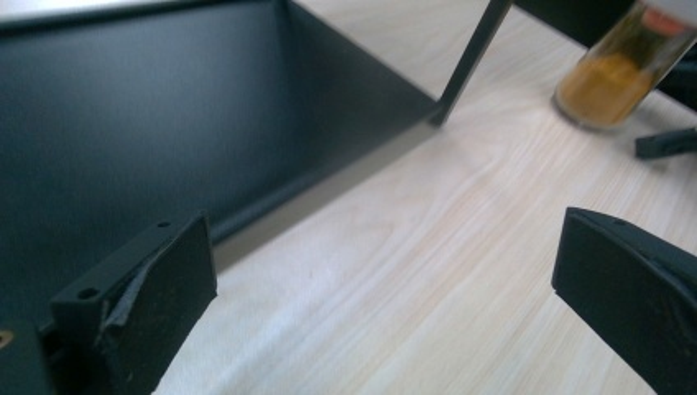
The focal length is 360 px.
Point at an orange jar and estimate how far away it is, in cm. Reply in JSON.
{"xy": [613, 78], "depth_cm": 26.8}
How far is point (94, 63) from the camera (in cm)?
21.1
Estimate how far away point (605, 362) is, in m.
0.172
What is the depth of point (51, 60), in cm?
20.5
